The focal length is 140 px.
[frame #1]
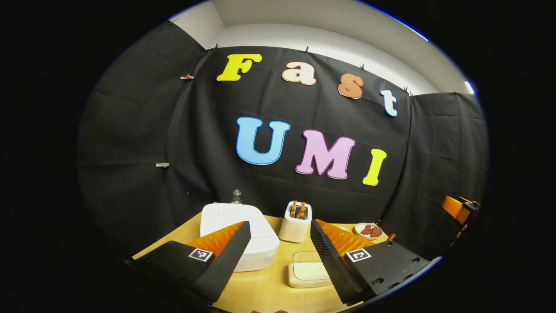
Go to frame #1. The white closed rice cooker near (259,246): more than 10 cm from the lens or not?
Yes.
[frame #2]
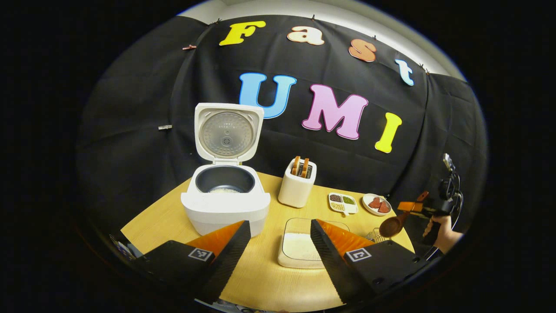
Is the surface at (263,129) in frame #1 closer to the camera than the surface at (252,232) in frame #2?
No.
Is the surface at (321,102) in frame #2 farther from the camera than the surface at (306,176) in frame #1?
No.
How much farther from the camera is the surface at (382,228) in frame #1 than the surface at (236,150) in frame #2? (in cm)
18.0 cm.
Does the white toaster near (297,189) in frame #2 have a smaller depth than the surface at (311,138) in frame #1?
Yes.
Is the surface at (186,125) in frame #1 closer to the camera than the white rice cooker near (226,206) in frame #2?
No.
